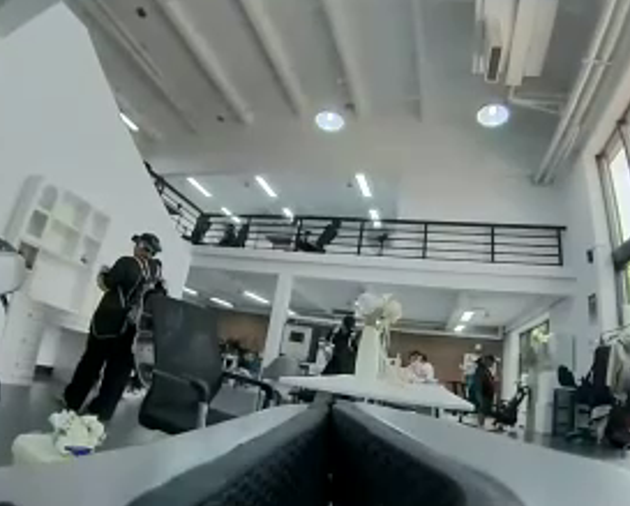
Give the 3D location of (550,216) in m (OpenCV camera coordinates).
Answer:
(4.045, -0.610, 5.247)

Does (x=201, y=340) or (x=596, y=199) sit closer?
(x=201, y=340)

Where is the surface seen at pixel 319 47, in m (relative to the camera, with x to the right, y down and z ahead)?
(0.043, -3.463, 5.351)

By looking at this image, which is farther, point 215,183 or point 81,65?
point 215,183

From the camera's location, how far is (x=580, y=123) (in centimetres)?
413.4

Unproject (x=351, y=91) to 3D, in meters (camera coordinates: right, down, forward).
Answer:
(0.636, -2.881, 5.828)

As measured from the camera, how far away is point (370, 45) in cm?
502.9

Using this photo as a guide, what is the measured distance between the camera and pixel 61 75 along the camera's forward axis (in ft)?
9.163

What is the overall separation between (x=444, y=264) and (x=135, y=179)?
15.576 feet

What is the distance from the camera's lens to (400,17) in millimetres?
4448

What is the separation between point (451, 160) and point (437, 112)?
3.062 ft

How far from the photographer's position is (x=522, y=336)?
6027 mm

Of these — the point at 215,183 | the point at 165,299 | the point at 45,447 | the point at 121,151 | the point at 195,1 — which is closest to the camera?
the point at 45,447

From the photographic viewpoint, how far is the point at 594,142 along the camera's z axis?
13.583 feet

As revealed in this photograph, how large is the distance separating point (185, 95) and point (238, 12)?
2.447 meters

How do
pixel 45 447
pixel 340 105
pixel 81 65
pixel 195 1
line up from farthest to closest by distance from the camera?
pixel 340 105
pixel 195 1
pixel 81 65
pixel 45 447

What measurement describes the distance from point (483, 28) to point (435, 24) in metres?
0.962

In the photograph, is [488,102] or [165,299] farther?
[488,102]

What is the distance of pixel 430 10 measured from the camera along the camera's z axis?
414.3 cm

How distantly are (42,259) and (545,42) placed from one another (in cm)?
616.3

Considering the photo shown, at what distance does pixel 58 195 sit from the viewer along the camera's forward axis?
295.8 centimetres

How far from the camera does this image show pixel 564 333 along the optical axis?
486.6cm

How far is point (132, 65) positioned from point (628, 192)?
28.391 feet
